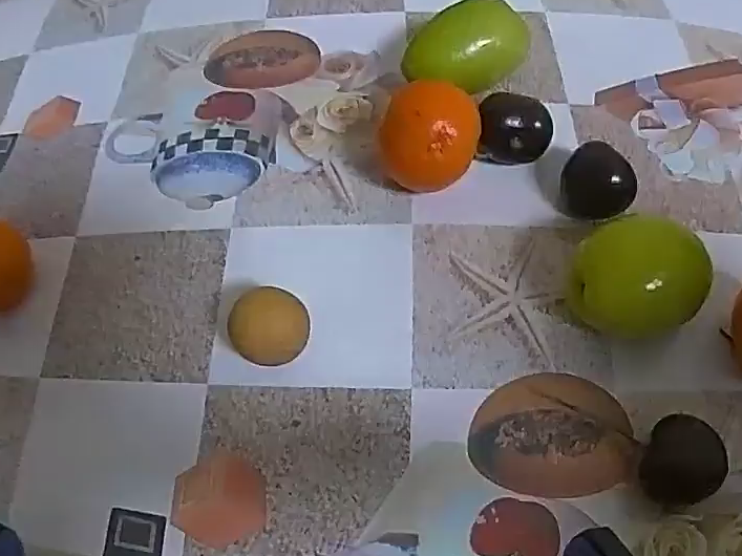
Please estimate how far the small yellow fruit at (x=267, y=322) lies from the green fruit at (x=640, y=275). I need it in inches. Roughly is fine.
4 inches
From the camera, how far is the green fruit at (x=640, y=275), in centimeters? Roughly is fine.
17 centimeters
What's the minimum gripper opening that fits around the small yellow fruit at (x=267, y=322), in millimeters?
25 millimeters
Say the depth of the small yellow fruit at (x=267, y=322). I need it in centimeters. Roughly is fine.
19 centimeters
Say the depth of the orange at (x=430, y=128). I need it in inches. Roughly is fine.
8 inches
